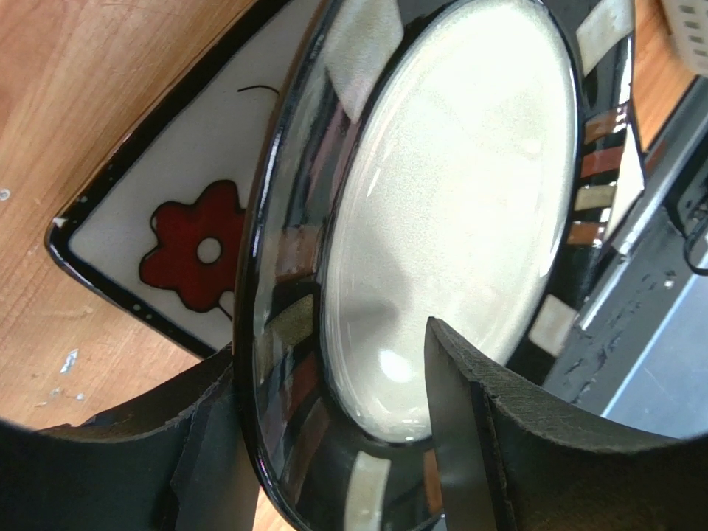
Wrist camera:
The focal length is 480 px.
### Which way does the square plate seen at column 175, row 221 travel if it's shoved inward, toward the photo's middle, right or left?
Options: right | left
right

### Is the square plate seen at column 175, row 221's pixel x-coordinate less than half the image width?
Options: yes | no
yes

